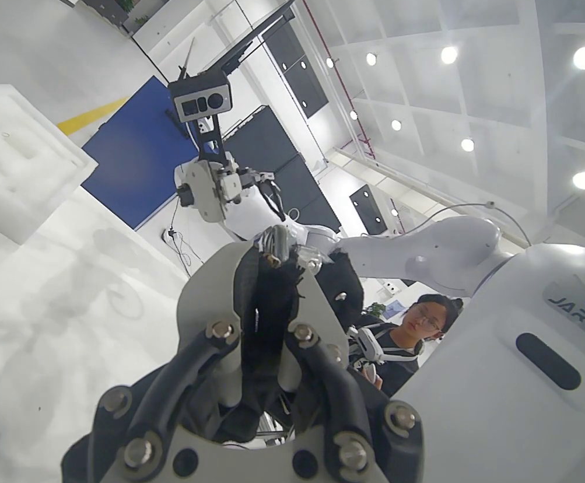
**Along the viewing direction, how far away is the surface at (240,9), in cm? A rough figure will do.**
651 cm

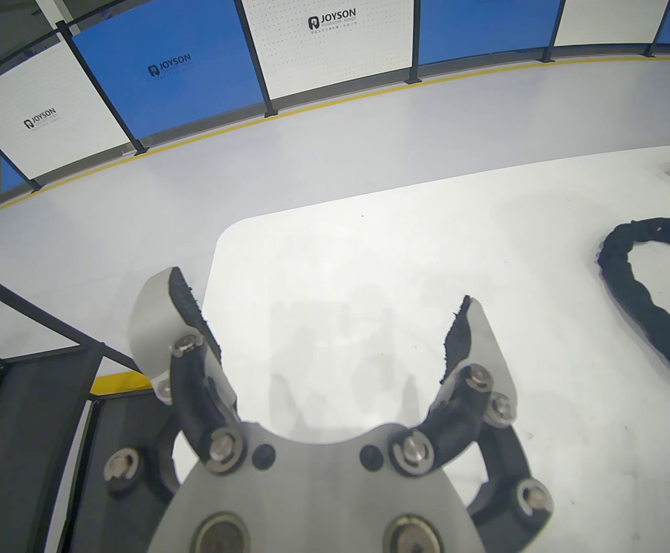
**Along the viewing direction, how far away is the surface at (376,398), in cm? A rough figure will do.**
22 cm

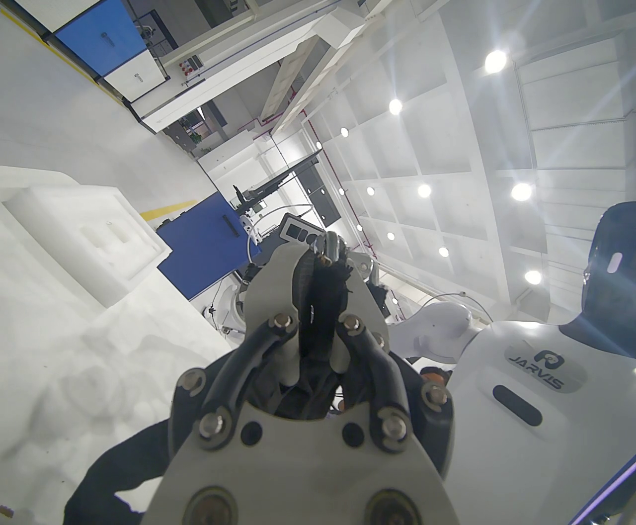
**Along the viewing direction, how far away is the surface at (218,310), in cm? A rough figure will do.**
253 cm

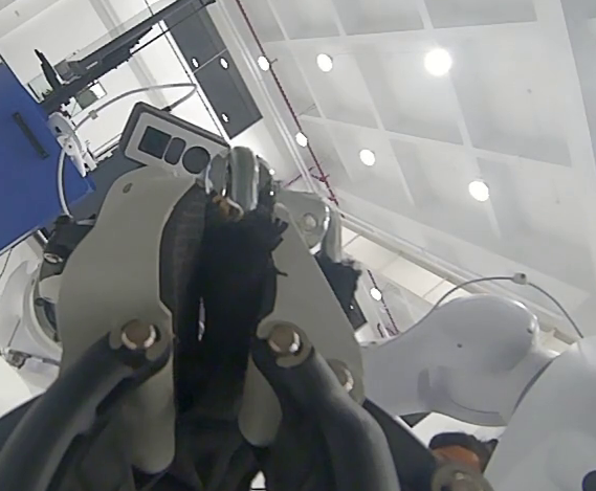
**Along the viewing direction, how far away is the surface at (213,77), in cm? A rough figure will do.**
766 cm

